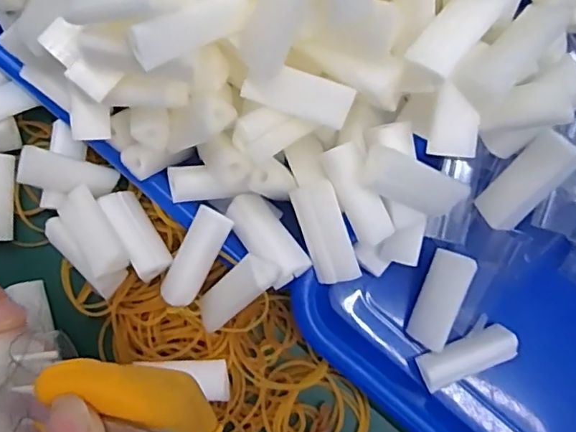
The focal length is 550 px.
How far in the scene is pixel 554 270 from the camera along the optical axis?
292 millimetres

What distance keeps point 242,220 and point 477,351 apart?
0.128 meters

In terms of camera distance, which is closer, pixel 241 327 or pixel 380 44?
pixel 380 44

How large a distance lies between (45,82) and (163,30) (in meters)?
0.103

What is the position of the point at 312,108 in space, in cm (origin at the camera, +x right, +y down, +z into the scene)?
(1.0, -4.4, 22.8)

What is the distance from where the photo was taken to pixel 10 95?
272 millimetres

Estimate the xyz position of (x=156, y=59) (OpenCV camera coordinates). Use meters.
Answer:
(-0.048, -0.057, 0.194)

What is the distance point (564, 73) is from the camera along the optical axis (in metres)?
0.228

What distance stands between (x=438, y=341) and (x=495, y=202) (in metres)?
0.071

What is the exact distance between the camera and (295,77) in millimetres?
224

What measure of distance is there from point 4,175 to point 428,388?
0.241 metres

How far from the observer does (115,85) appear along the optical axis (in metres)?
0.223

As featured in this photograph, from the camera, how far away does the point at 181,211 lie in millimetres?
262

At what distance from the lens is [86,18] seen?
19.4 cm

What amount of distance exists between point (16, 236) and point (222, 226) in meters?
0.117

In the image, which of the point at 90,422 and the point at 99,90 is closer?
the point at 90,422

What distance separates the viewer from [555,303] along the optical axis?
0.295 m

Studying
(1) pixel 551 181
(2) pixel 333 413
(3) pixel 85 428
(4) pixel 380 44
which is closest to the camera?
(3) pixel 85 428

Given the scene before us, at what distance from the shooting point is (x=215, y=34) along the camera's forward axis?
0.202m

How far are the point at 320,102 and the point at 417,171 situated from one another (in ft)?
0.158

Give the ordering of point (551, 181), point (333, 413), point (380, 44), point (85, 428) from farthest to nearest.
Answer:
point (333, 413) → point (551, 181) → point (380, 44) → point (85, 428)

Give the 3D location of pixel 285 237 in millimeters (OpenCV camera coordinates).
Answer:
(-2, 10, 255)

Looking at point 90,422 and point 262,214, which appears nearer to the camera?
point 90,422
